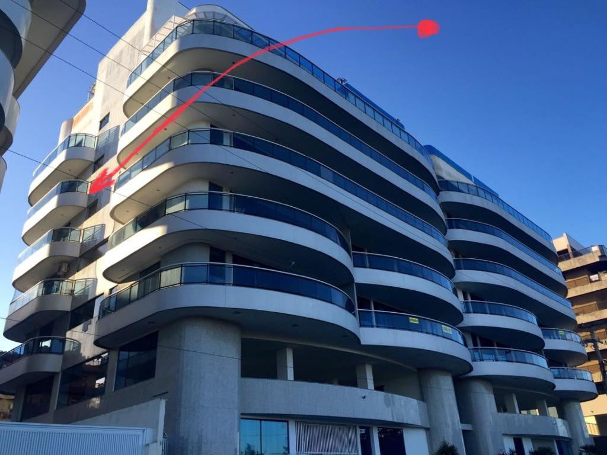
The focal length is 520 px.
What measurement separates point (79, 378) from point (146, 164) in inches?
456

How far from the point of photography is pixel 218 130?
955 inches

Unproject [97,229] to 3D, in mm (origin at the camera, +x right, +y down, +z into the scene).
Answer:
(-11904, 120, 30031)

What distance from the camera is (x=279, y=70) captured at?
28094 mm

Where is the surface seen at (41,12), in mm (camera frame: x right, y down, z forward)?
(-10080, -8299, 20016)

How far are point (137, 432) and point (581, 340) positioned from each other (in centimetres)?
4280

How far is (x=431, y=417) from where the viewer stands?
1161 inches

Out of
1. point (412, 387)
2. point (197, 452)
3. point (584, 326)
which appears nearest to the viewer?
point (197, 452)

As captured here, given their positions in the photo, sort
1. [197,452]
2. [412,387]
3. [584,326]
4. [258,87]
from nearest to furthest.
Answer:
[197,452] < [258,87] < [412,387] < [584,326]

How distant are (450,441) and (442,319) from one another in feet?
27.0

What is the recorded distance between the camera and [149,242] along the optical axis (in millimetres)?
23141

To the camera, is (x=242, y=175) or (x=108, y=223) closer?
(x=242, y=175)

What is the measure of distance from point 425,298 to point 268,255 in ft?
36.7

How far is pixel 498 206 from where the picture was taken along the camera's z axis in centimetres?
4356

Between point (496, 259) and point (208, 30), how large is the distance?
95.8 ft

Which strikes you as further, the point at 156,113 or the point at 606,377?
the point at 606,377

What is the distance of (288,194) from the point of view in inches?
1039

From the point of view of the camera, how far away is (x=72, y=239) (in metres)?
31.0

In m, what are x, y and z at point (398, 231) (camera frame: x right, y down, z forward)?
(5.70, 0.23, 31.14)

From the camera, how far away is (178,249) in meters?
23.4

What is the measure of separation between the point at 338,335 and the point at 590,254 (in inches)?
1922

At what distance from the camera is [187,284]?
2077 centimetres

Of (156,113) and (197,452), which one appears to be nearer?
(197,452)
